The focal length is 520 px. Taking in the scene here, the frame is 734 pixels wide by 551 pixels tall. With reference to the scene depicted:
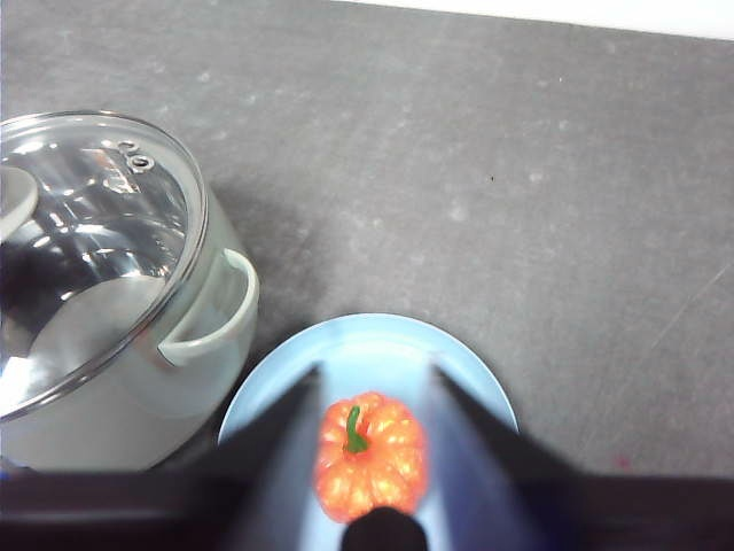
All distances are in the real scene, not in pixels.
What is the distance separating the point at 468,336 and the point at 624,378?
0.12 metres

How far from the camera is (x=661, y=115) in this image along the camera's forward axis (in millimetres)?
538

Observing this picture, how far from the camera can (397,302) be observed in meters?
0.43

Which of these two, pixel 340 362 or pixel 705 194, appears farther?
pixel 705 194

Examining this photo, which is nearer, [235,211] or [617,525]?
[617,525]

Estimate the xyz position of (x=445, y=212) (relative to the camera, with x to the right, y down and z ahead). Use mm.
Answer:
(65, -57, 483)

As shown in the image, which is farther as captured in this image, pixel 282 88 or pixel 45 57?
pixel 45 57

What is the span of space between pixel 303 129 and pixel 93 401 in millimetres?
378

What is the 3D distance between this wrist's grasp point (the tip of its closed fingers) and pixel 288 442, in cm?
4.7

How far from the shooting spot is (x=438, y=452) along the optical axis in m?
0.11

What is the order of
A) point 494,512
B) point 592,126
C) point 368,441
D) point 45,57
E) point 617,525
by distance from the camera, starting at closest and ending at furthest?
point 617,525, point 494,512, point 368,441, point 592,126, point 45,57

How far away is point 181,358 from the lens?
29.0 cm

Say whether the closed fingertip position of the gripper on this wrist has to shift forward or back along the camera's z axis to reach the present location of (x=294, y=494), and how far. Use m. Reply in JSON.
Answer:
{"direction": "back", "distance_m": 0.038}

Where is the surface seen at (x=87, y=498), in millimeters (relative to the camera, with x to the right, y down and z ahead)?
(-30, 23, 53)

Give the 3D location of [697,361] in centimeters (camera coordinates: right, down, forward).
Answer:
(23.7, 6.4, 38.3)

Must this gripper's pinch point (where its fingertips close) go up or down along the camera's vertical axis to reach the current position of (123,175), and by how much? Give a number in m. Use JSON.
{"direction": "up", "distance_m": 0.099}

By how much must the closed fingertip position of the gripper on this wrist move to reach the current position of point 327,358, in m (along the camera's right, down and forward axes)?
(-0.037, 0.039, 0.264)

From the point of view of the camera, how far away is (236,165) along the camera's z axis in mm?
538

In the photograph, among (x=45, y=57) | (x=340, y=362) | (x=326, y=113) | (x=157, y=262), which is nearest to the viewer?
(x=340, y=362)

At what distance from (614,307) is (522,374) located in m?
0.10

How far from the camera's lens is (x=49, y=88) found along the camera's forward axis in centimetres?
64.1

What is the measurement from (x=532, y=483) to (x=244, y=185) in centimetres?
49.3

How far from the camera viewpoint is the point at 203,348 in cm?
28.4

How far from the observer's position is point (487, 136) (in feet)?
1.77

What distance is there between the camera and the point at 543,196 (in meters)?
0.49

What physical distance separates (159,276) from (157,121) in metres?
0.24
